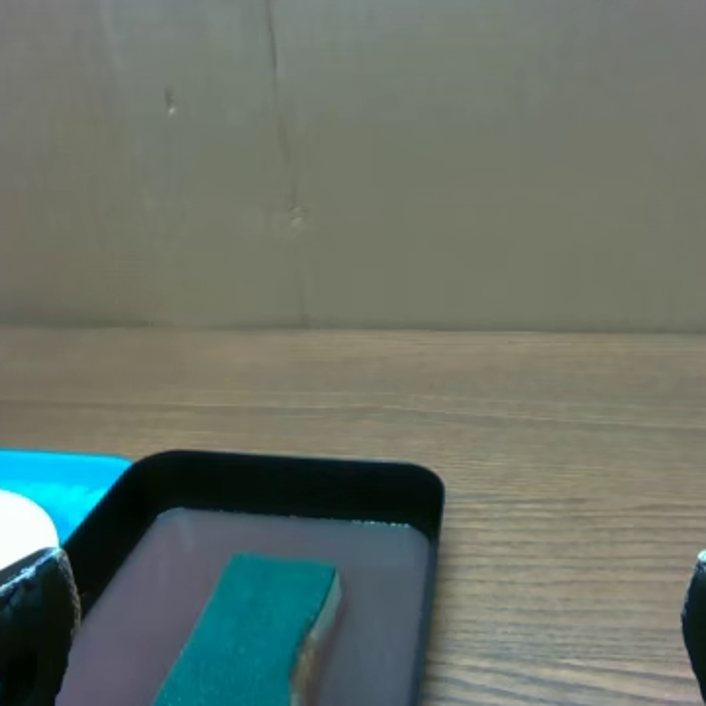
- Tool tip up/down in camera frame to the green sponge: down
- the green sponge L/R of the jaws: left
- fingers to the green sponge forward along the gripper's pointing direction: 0.108 meters
